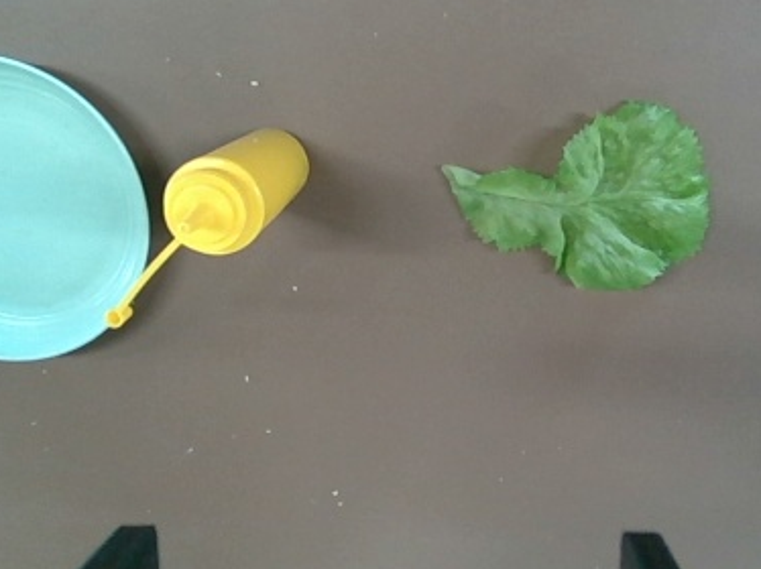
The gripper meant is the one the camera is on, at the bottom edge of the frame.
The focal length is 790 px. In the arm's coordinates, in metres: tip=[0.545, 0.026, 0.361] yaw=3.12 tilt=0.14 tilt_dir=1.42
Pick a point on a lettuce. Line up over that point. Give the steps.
Lettuce: at (601, 198)
Going straight down, the gripper lands at: (436, 217)
Error right in the picture ≈ 0.105 m
Error up in the picture ≈ 0.014 m
Picture right, in the arm's axes = (cos(yaw), sin(yaw)) = (cos(3.12), sin(3.12)) = (-1.000, 0.022)
Picture up, in the arm's axes = (-sin(yaw), cos(yaw)) = (-0.022, -1.000)
Move = error right · picture right + error up · picture up = 0.105 · (-1.000, 0.022) + 0.014 · (-0.022, -1.000) = (-0.105, -0.012) m
New position = tip + move = (0.545, 0.026) + (-0.105, -0.012) = (0.440, 0.014) m
Distance to move = √((-0.105)² + (-0.012)²) = 0.106 m
Lined up before moving (within 0.02 m)? 0.106 ≥ 0.02, so no
